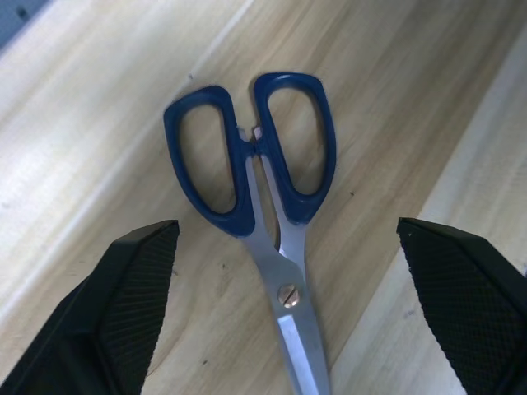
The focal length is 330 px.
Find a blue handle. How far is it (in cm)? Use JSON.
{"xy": [300, 206], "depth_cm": 15.5}
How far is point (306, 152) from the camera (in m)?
0.165
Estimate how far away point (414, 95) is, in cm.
17.0
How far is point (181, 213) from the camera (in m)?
0.160
